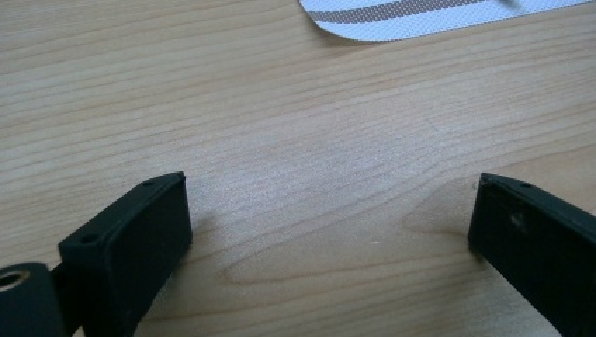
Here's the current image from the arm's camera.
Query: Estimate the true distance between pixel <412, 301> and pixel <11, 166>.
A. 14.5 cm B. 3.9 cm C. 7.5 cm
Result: A. 14.5 cm
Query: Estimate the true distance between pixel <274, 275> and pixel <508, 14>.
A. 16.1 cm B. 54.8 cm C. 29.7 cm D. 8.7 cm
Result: A. 16.1 cm
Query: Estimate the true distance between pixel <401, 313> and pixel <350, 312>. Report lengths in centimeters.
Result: 1.5 cm
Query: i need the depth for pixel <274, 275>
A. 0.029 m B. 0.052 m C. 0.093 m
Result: C. 0.093 m
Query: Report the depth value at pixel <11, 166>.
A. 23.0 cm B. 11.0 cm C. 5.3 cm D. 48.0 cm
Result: B. 11.0 cm
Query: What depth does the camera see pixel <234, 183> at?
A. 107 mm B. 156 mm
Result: A. 107 mm
